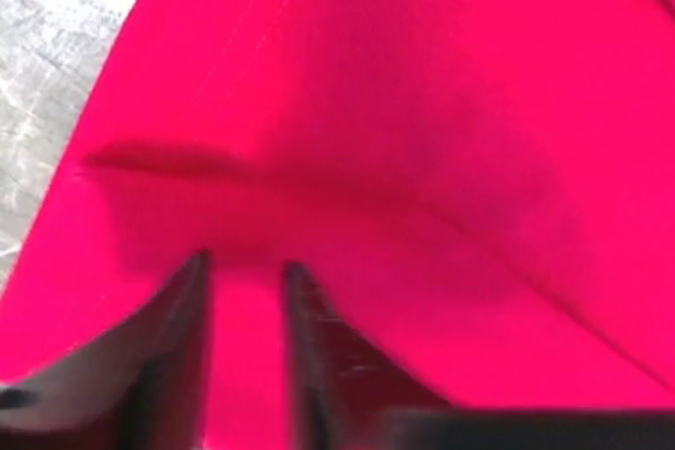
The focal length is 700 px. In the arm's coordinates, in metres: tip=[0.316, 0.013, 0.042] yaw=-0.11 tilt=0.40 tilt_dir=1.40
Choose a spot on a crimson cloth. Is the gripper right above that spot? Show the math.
Crimson cloth: at (480, 43)
Where the gripper would land: (249, 215)
Error right in the image ≈ 0.052 m
Error up in the image ≈ 0.043 m
Image right, in the arm's axes = (cos(yaw), sin(yaw)) = (cos(-0.11), sin(-0.11)) = (0.994, -0.110)
Image up, in the arm's axes = (-sin(yaw), cos(yaw)) = (0.110, 0.994)
Move = error right * image right + error up * image up = 0.052 * (0.994, -0.110) + 0.043 * (0.110, 0.994) = (0.056, 0.037) m
Goal = tip + move = (0.316, 0.013) + (0.056, 0.037) = (0.372, 0.050) m
Distance to move = sqrt(0.056^2 + 0.037^2) = 0.067 m
Lined up (within 0.02 m)? 0.067 >= 0.02, so no
